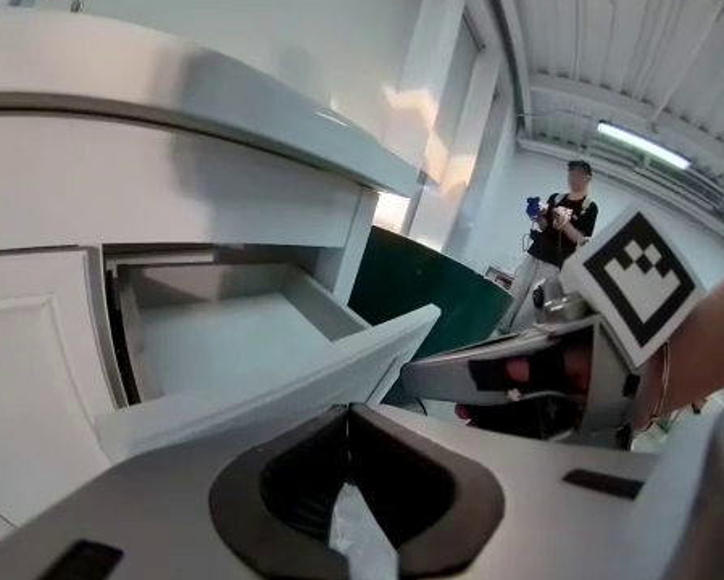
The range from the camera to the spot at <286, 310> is 36.5cm.
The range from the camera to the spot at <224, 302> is 32.2cm.
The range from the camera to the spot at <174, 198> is 15.2cm.
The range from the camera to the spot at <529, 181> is 326.8cm.
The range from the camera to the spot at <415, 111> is 110.8cm.
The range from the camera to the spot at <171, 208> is 15.3cm.
